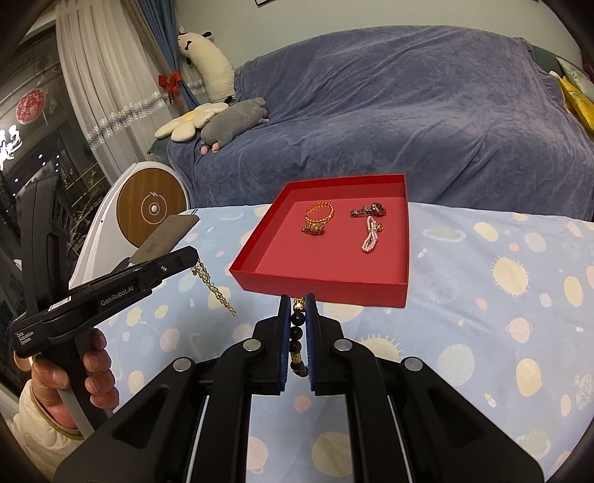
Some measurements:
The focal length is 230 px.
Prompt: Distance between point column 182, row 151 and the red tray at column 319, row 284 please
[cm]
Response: 127 centimeters

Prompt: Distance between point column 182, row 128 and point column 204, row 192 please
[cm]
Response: 43 centimeters

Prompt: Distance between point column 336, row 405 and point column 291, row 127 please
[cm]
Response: 108 centimeters

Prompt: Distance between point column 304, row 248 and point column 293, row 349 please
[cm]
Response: 27 centimeters

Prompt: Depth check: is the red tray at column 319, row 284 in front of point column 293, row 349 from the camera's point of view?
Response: no

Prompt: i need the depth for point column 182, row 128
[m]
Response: 1.12 meters

